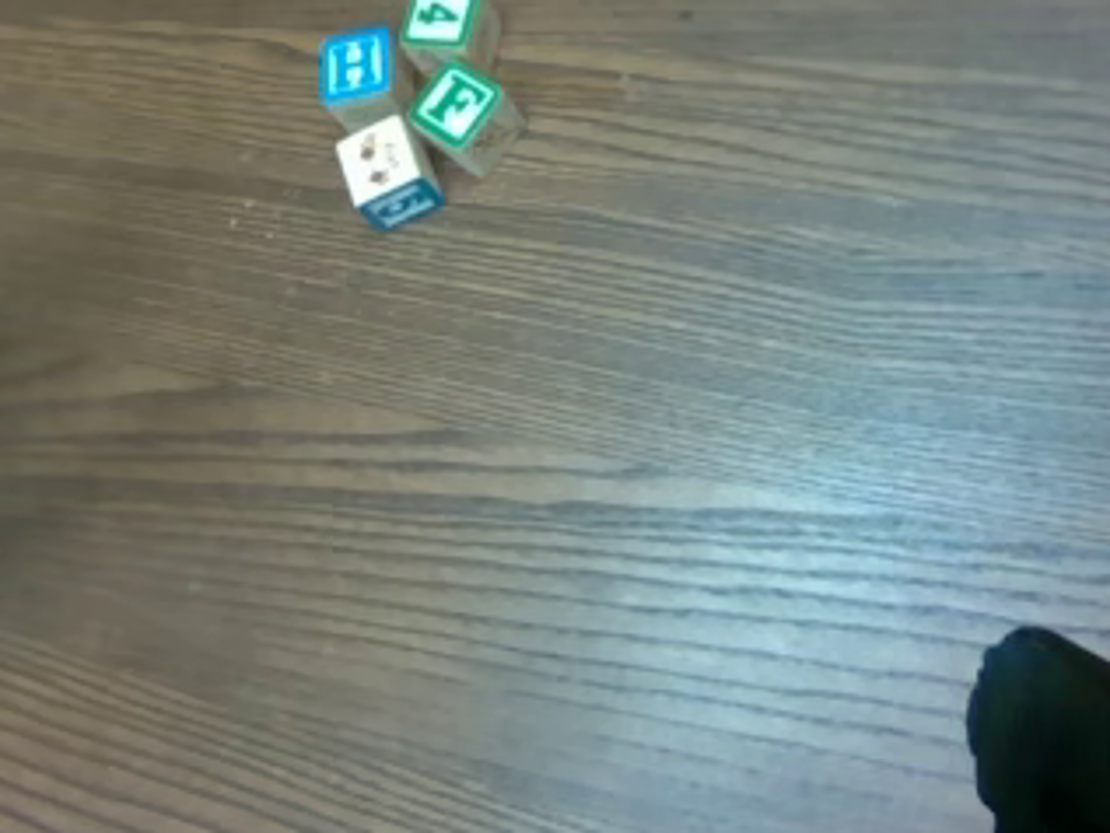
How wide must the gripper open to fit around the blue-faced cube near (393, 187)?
33mm
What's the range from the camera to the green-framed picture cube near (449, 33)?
454mm
